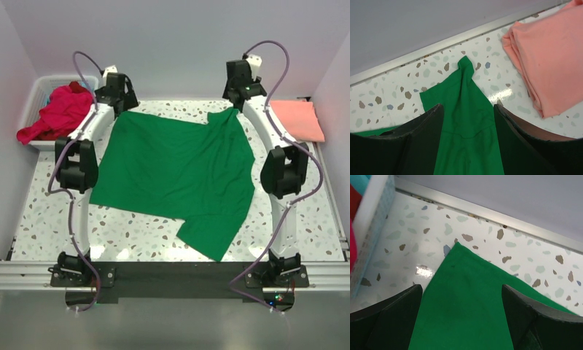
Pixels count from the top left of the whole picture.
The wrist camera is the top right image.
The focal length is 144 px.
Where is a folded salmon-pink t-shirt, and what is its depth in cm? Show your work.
Position in the image: (548, 58)
Edge pixels: (541, 19), (574, 104)
Span in pixels = √((574 − 541)² + (104 − 19)²) = 91 px
Physical span ≈ 19.3 cm
Distance from the camera = focal length × physical span ÷ span in pixels = 144 × 19.3 ÷ 91 = 30.5 cm
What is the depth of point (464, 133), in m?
0.314
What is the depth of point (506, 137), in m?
0.099
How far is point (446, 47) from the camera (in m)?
0.346
